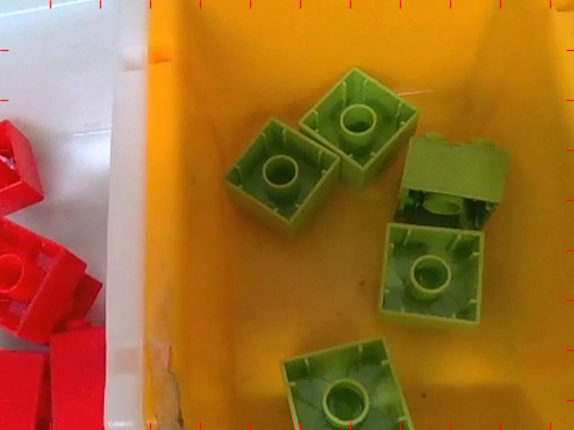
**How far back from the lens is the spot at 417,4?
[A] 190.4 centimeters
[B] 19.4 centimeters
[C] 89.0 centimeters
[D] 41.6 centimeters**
B

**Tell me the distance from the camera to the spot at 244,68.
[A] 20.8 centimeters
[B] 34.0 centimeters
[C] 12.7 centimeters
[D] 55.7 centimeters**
A

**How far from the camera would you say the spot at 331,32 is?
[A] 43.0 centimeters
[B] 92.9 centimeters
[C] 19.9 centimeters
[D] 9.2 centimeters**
C

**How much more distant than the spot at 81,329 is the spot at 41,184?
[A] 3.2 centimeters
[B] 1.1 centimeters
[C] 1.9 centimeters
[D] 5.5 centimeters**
D

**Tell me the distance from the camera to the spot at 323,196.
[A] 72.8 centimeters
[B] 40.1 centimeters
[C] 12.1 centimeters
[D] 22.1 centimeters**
D

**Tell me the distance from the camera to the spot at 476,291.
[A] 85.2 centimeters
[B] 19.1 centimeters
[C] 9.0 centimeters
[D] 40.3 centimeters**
B

